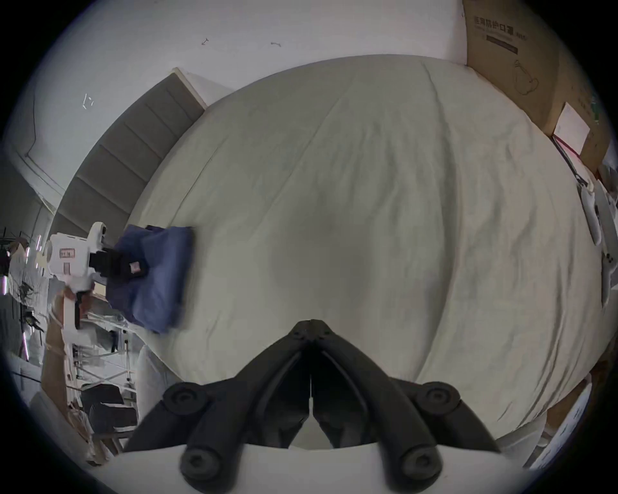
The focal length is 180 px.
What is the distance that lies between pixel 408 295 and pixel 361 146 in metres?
0.21

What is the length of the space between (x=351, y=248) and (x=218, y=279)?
169mm

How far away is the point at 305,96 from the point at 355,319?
500 mm

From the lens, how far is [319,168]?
0.770 feet

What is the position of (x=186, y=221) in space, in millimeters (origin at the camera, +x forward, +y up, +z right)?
(296, 49, -232)

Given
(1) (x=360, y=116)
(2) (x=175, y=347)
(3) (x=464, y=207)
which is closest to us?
(3) (x=464, y=207)

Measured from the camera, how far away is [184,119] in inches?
27.13

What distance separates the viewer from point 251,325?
18.0cm

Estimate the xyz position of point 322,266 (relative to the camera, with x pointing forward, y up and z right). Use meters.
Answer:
(0.181, -0.019, 0.014)

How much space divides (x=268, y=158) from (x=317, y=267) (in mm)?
213

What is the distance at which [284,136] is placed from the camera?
29.8 cm

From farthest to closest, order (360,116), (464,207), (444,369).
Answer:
1. (360,116)
2. (464,207)
3. (444,369)

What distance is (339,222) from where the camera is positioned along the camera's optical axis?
19.4 centimetres

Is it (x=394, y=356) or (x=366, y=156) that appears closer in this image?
(x=394, y=356)

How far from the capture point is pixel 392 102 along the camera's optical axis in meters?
0.26

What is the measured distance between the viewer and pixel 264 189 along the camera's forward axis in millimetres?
252

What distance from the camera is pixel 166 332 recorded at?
215 mm

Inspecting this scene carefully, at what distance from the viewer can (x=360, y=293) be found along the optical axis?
0.522 feet

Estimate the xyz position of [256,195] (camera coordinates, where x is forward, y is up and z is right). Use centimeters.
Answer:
(25.3, 7.5, -7.7)

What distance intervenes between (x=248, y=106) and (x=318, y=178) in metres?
0.49

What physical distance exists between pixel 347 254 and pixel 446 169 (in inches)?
6.80

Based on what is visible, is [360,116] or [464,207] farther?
[360,116]
